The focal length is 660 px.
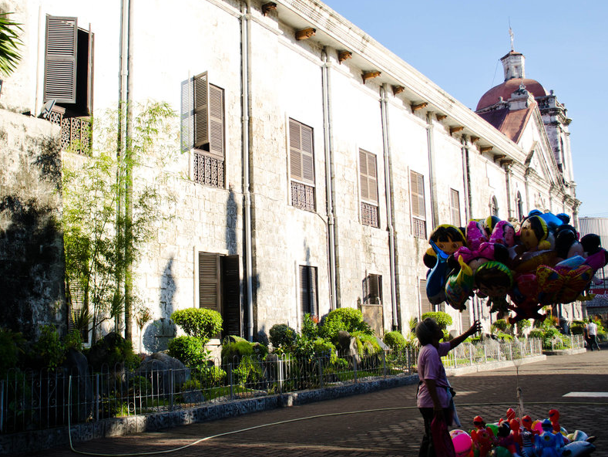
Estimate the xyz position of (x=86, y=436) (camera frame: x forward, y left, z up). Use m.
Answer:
(8.37, 2.78, -2.65)

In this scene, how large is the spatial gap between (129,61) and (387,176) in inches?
478

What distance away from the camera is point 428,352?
234 inches

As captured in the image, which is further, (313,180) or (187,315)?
(313,180)

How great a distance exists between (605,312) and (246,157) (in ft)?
144

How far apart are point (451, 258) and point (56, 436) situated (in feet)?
17.0

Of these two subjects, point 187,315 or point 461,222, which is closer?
point 187,315

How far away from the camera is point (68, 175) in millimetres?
11487

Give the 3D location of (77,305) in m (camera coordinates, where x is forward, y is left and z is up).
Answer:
(11.70, 4.07, -1.38)

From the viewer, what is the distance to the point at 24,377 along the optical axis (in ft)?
26.0

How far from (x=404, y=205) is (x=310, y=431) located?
16.1 metres

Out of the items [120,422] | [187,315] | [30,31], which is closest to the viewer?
[120,422]

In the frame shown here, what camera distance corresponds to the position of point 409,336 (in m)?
22.2

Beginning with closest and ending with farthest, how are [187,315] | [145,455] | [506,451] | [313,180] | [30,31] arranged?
[506,451]
[145,455]
[30,31]
[187,315]
[313,180]

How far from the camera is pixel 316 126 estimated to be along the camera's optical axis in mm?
19830

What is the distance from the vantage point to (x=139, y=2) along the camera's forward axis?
13883 millimetres

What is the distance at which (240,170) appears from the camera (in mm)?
16434

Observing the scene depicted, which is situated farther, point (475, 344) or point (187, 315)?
point (475, 344)

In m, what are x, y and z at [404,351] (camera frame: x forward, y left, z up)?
(17.93, -2.62, -3.23)

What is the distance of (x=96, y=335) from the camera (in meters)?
12.0

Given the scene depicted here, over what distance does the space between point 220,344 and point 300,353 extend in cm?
199

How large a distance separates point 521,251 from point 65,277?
749 centimetres

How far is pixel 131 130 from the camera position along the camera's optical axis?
12879mm
